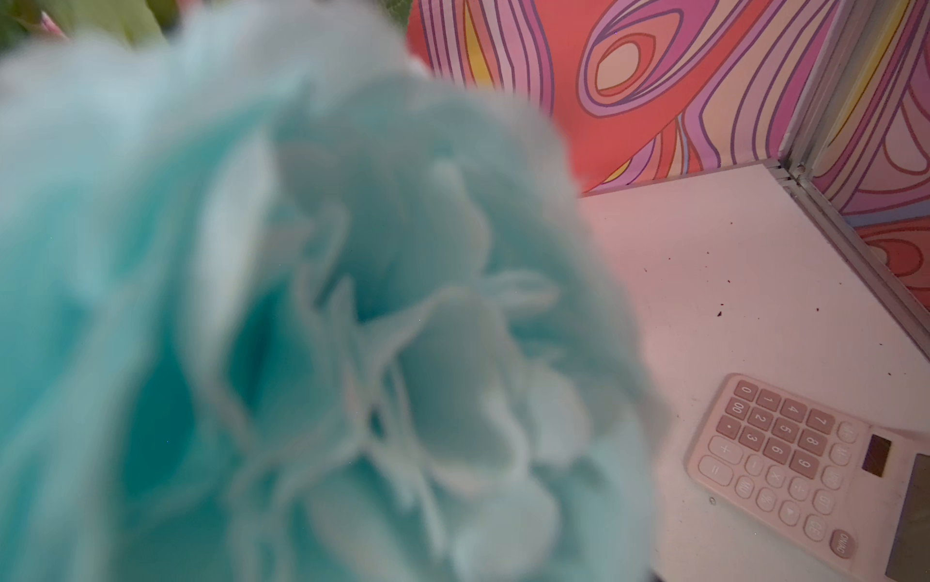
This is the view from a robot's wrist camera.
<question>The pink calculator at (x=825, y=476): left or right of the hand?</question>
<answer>right</answer>
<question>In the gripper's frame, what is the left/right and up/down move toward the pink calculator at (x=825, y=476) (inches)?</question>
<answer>right by 12.1 in, then down by 6.2 in</answer>
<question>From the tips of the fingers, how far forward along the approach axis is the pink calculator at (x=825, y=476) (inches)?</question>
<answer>4.6 in</answer>
